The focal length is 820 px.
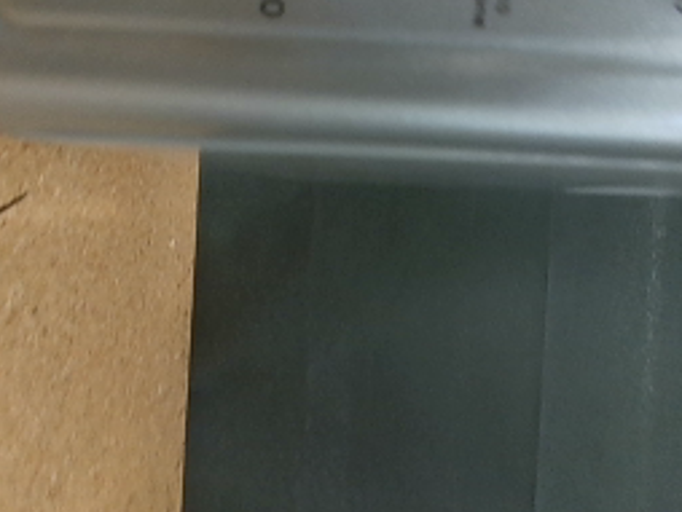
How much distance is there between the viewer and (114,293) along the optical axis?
34.8cm

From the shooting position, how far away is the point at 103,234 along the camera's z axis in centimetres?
33.3

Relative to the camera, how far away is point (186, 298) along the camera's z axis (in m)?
0.445

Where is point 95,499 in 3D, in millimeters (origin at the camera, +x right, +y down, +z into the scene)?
(-100, 100, 346)

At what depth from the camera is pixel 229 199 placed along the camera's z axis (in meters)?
0.453

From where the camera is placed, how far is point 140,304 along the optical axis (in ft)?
1.246

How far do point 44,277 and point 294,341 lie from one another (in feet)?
0.607

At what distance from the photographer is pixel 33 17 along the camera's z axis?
0.093 meters

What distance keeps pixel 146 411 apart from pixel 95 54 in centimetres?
32.7

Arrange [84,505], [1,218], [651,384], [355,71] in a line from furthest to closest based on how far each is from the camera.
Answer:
[651,384], [84,505], [1,218], [355,71]

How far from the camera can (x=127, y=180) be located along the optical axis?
35.5 cm

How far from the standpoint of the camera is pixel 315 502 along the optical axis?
0.456 meters

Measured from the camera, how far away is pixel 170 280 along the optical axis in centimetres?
41.8

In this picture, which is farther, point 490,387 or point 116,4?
point 490,387

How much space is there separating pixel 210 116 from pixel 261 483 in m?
0.394

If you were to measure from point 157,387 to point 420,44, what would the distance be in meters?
0.344

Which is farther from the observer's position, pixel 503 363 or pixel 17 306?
pixel 503 363

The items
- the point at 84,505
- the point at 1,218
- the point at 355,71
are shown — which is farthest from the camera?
the point at 84,505

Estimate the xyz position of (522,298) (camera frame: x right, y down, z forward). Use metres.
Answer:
(0.095, 0.023, 0.430)

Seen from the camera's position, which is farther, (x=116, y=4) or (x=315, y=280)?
(x=315, y=280)

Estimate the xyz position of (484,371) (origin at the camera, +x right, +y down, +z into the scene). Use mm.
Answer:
(76, 61, 434)

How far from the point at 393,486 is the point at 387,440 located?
0.025 metres

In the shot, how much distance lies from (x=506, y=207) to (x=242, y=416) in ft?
0.604
